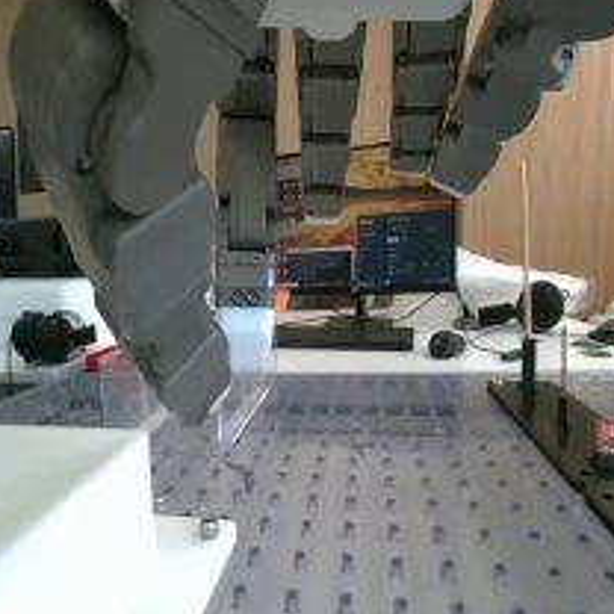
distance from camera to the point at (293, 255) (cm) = 119.2
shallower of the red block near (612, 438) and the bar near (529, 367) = red block
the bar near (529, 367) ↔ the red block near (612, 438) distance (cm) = 14.2
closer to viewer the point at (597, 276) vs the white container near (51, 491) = white container near (51, 491)
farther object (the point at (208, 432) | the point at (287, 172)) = point at (287, 172)
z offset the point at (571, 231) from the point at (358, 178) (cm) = 127.6
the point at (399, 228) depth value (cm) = 111.3
